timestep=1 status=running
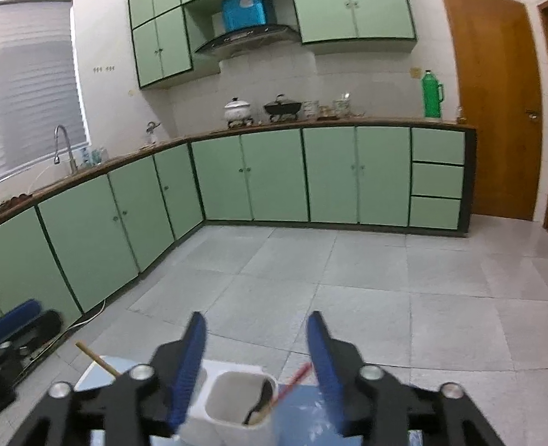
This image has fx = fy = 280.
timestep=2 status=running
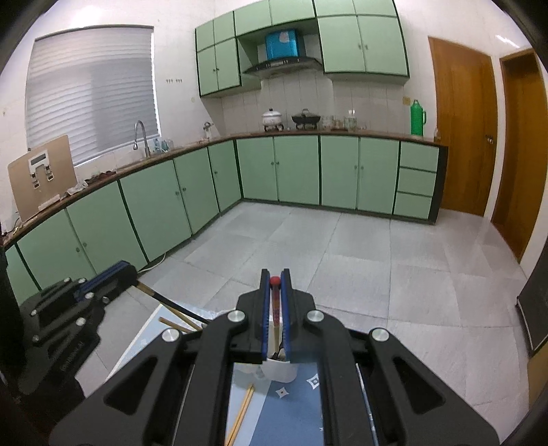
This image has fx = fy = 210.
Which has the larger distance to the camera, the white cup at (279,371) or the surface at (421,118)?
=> surface at (421,118)
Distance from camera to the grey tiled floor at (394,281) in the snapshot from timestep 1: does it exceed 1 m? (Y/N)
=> Y
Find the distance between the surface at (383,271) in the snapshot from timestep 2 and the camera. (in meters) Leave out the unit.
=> 1.23
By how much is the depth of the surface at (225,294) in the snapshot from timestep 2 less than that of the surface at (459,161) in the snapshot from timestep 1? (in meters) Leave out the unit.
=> 0.32
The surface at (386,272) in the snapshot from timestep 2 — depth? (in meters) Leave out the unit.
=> 1.22
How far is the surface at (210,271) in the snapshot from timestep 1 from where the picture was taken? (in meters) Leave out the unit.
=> 1.72
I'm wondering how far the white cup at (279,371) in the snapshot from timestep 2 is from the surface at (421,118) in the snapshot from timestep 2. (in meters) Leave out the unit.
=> 1.96
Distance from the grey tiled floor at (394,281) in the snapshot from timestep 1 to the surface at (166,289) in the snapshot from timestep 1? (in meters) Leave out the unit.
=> 1.31
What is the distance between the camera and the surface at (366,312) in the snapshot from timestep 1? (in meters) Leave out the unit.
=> 1.22
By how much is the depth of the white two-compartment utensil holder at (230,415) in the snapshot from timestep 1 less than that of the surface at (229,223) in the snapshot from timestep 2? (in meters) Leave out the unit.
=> 1.76
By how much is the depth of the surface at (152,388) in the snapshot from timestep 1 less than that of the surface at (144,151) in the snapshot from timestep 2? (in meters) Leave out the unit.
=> 1.62
